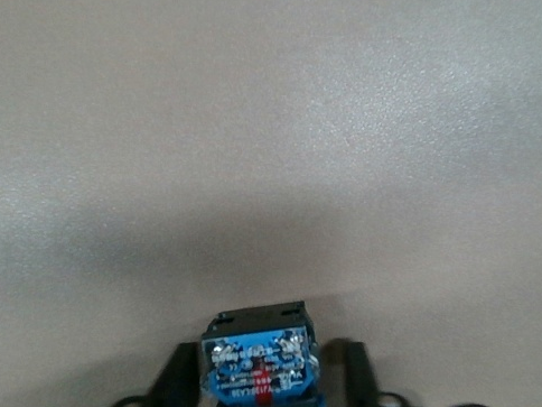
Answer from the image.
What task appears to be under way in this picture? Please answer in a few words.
No task is evident
Looking at this photo, what's the depth of point (486, 65)? Reply in plain English.
The depth is 15 cm.
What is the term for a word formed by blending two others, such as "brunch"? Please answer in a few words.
A portmanteau
Looking at this photo, what's the depth of the point @ (260, 364)? Reply in plain English.
Roughly 13 cm from the viewpoint.
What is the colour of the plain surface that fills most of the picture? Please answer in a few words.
Light grey
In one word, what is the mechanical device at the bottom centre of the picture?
Gripper
